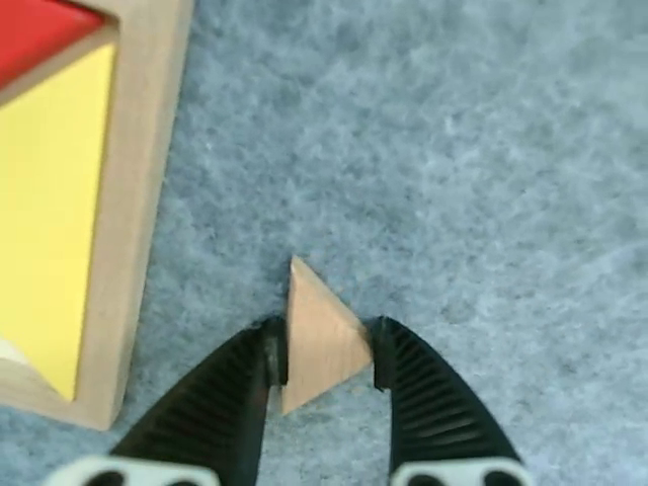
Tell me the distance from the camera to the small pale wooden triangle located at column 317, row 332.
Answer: Around 11.0 centimeters
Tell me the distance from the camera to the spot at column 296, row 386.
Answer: Around 11.7 centimeters
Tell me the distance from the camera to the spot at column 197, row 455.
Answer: Around 7.9 centimeters
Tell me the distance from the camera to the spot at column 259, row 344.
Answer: Around 10.7 centimeters
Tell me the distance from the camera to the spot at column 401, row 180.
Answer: Around 10.1 centimeters
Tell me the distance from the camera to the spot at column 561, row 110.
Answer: Around 9.4 centimeters
